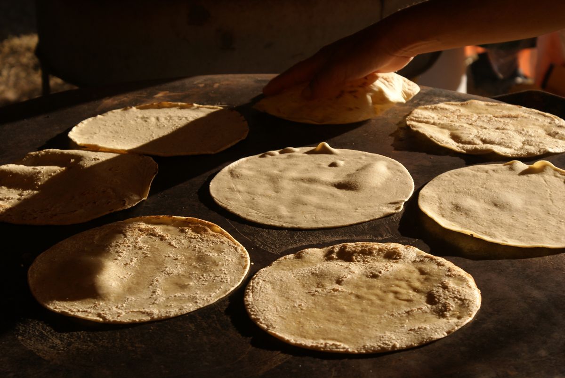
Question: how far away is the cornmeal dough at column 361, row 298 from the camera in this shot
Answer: 67.8 centimeters, roughly.

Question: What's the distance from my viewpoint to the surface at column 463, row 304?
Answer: Approximately 66.4 centimeters.

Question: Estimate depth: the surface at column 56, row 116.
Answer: Its depth is about 96.2 centimeters.

